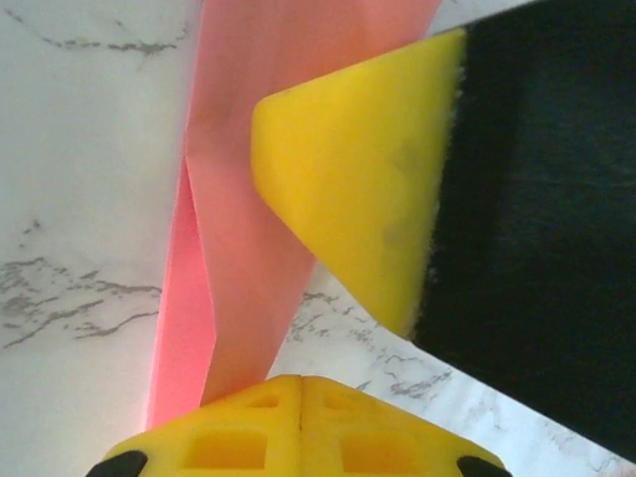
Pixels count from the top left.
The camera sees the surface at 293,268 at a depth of 9.3 cm.
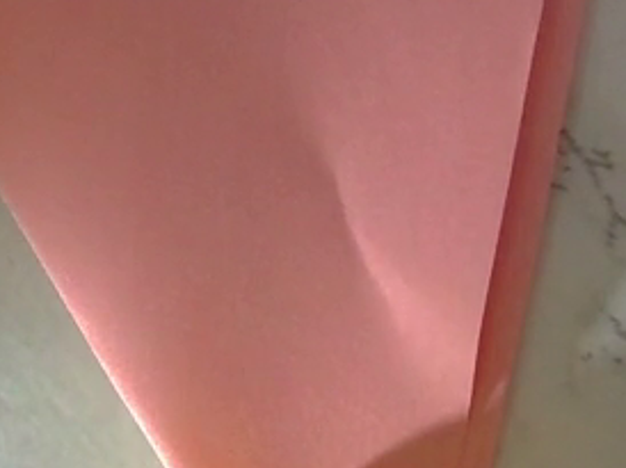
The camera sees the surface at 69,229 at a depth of 10.2 cm.
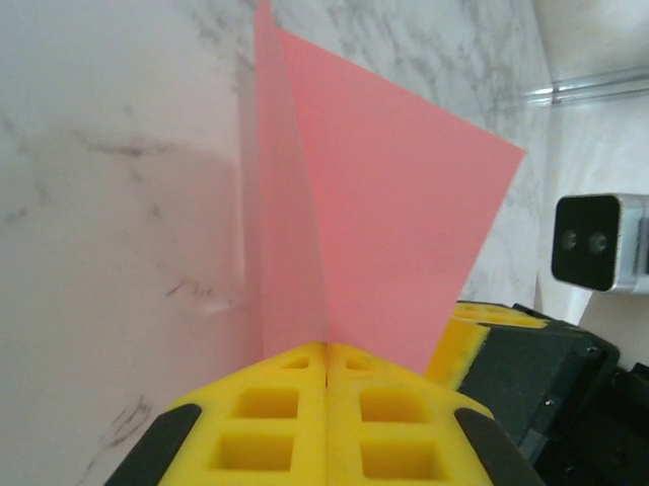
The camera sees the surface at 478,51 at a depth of 32.4 cm.
